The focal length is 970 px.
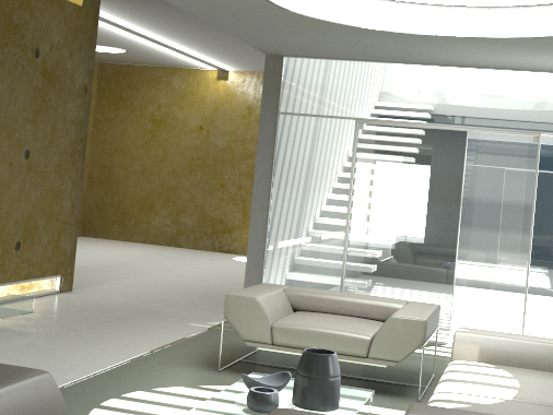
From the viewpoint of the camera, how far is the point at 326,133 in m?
9.74

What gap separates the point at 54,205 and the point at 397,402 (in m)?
4.83

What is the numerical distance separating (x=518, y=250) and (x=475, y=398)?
4.42 m

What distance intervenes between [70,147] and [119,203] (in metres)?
7.77

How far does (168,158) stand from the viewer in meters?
17.8

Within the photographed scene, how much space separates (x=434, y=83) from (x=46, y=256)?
171 inches

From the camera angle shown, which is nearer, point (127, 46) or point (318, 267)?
point (318, 267)

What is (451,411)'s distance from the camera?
13.1ft

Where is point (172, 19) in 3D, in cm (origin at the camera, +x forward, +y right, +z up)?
(1200, -130, 236)

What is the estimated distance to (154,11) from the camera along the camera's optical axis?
11.5m

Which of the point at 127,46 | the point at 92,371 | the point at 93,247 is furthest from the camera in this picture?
the point at 93,247

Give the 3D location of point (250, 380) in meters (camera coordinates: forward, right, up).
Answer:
(5.55, -0.15, -0.98)

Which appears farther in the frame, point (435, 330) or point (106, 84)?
point (106, 84)

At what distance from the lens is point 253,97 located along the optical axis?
17.4 meters

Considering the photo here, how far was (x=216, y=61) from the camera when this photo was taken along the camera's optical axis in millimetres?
16252

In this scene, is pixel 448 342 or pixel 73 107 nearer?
pixel 448 342

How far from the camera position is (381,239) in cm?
956

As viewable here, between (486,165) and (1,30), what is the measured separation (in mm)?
4720

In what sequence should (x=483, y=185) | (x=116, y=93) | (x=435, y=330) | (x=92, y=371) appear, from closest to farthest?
(x=92, y=371) < (x=435, y=330) < (x=483, y=185) < (x=116, y=93)

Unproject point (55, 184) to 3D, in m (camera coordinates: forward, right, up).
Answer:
(10.09, -2.30, 0.25)

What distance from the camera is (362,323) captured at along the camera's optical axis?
730cm

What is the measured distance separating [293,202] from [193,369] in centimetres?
305

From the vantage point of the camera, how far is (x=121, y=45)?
15.2 metres
